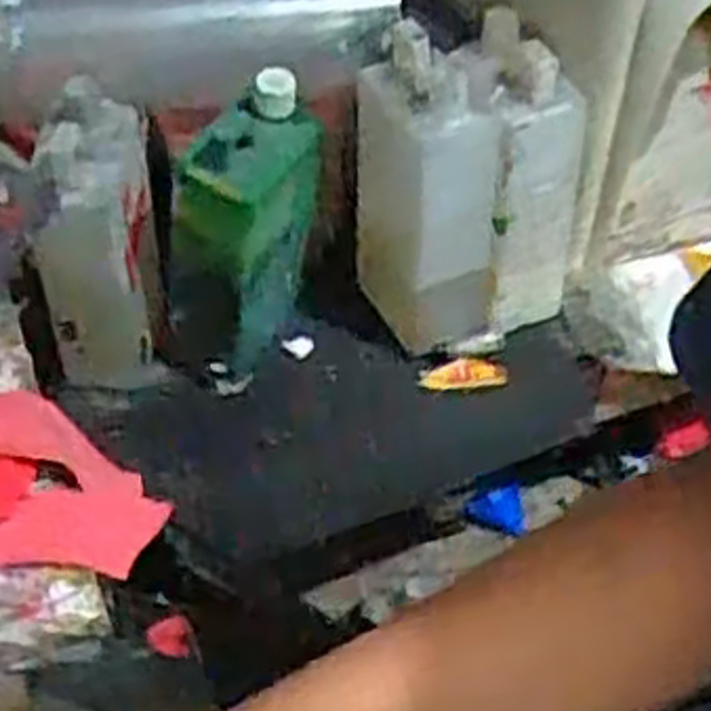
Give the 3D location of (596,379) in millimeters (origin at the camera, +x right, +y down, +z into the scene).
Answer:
(169, 18, 954)

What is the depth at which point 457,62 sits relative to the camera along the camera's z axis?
0.849 meters

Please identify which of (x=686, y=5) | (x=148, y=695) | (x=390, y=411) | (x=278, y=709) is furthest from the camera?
(x=390, y=411)

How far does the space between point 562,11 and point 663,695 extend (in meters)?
0.517

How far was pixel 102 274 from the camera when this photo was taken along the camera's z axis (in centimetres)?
82.4

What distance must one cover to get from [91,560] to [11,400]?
0.275 feet

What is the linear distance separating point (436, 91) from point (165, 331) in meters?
0.230

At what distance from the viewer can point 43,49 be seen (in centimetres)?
82.6

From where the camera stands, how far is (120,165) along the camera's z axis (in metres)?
0.819

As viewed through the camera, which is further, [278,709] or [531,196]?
[531,196]

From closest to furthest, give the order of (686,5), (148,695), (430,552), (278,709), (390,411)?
(278,709) < (148,695) < (686,5) < (390,411) < (430,552)

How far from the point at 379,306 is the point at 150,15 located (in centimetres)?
23.6

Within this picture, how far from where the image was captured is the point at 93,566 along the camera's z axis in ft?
1.654

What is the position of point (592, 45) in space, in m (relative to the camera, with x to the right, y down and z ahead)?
(0.144, -0.189, 0.852)

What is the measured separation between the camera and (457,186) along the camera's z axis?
0.871m

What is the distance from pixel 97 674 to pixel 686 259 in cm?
65.2

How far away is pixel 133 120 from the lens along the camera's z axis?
2.729 feet

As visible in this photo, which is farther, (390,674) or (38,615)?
(38,615)

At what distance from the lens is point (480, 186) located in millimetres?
874

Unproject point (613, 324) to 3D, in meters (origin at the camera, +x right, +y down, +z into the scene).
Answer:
(0.182, -0.020, 0.964)

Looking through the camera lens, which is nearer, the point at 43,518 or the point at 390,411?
the point at 43,518

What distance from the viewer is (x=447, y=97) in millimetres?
846
